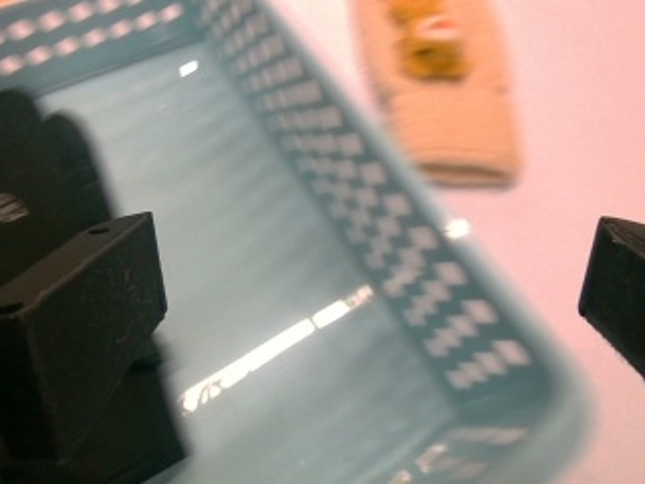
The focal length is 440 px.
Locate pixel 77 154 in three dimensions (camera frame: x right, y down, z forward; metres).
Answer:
(-0.121, -0.044, 0.223)

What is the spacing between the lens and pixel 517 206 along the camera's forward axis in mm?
234

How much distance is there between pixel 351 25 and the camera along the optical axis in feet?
0.957

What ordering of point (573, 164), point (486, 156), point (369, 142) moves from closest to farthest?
point (369, 142) → point (486, 156) → point (573, 164)

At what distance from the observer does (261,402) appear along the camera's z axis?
184 mm

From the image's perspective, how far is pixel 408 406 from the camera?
0.606 ft

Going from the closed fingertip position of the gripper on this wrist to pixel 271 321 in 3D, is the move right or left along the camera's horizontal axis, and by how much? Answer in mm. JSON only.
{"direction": "left", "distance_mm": 38}

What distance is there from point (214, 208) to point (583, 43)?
273 mm

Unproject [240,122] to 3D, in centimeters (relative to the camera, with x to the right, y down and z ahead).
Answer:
(-4.5, -6.7, 24.8)

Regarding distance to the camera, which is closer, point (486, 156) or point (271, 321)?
point (271, 321)

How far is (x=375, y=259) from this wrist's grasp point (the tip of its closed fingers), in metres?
0.084

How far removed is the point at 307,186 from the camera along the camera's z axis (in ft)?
0.739

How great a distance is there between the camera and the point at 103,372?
71mm

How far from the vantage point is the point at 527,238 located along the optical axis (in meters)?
0.225

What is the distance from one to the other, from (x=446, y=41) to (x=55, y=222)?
223 millimetres

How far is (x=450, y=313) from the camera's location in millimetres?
165

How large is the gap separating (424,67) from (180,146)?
145 mm

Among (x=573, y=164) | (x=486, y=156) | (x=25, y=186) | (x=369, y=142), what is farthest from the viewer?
(x=573, y=164)

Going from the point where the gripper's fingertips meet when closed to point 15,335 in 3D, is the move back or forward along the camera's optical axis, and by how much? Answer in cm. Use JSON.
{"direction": "back", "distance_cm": 5.4}

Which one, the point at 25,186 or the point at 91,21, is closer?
the point at 25,186

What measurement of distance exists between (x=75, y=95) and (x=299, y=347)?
190 mm

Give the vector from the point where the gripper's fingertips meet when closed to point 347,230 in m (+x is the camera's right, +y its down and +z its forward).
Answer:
(-0.003, -0.007, 0.096)

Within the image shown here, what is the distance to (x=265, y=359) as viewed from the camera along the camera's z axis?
19.1 cm

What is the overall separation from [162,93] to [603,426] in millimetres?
281

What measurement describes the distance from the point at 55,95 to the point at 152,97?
0.053 m

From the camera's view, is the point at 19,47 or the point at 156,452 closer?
the point at 156,452

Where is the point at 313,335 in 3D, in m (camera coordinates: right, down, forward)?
(-0.004, 0.042, 0.197)
